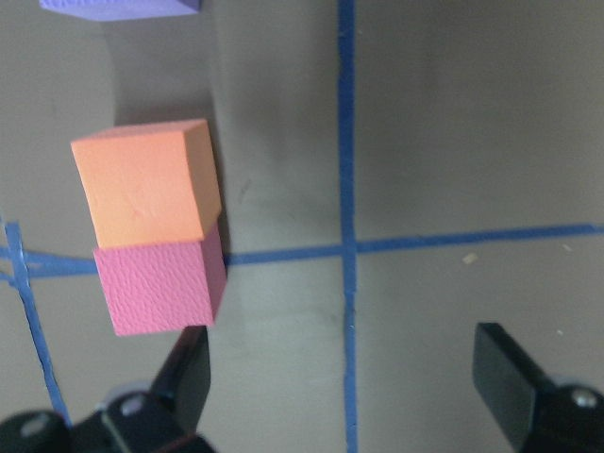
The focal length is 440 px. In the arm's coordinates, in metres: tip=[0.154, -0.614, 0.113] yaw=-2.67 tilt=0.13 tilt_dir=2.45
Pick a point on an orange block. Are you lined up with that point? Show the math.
Orange block: pixel (147, 175)
Where the gripper would land: (321, 224)
Gap right in the picture: about -0.085 m
Gap up in the picture: about 0.045 m
Picture right, in the arm's axes = (cos(yaw), sin(yaw)) = (cos(-2.67), sin(-2.67)) = (-0.891, -0.454)
Picture up, in the arm's axes = (-sin(yaw), cos(yaw)) = (0.454, -0.891)
Move = gap right * picture right + gap up * picture up = -0.085 * (-0.891, -0.454) + 0.045 * (0.454, -0.891) = (0.096, -0.002) m
Goal = tip + move = (0.154, -0.614) + (0.096, -0.002) = (0.250, -0.616) m
Length of the move = sqrt(0.096^2 + (-0.002)^2) = 0.096 m
Lined up (within 0.02 m)? 0.096 >= 0.02, so no
